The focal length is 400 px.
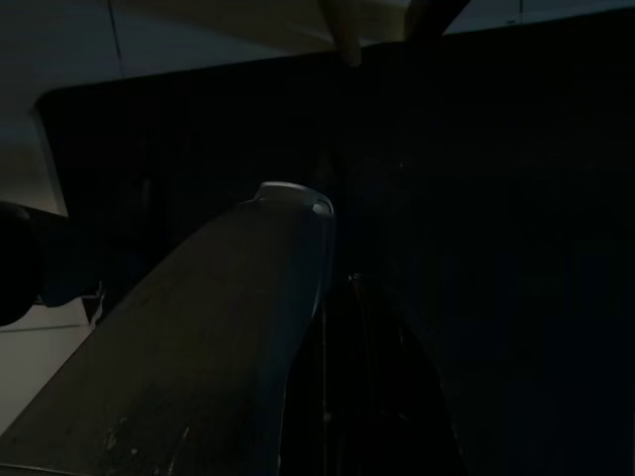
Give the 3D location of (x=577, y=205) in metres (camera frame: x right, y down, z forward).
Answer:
(0.385, -0.036, 0.580)

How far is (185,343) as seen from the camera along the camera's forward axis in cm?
10.2

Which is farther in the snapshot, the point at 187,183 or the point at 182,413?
the point at 187,183

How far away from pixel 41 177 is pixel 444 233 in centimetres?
63.9

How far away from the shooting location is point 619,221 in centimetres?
58.0

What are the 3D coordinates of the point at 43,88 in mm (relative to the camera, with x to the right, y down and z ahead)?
(-418, -215, 593)

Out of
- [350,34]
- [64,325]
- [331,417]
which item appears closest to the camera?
[331,417]

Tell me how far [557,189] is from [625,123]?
0.127 meters

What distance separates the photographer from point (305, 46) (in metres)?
0.555

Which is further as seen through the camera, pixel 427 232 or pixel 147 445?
pixel 427 232

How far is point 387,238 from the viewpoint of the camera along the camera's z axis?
0.602 meters

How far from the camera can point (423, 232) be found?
59.8 cm

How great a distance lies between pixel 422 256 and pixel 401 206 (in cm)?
8.5

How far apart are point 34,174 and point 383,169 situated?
1.804ft

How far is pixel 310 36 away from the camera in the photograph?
0.552 metres

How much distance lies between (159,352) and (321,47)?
54.0 cm

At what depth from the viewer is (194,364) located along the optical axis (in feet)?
0.316

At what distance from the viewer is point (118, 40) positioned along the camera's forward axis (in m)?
0.573

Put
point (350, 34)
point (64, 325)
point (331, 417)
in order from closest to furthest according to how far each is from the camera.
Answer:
point (331, 417) < point (350, 34) < point (64, 325)

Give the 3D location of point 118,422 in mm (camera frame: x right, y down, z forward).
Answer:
(-44, 42, 85)

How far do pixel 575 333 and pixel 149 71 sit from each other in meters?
0.771

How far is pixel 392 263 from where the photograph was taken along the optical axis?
2.000 feet

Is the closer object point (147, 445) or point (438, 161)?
point (147, 445)
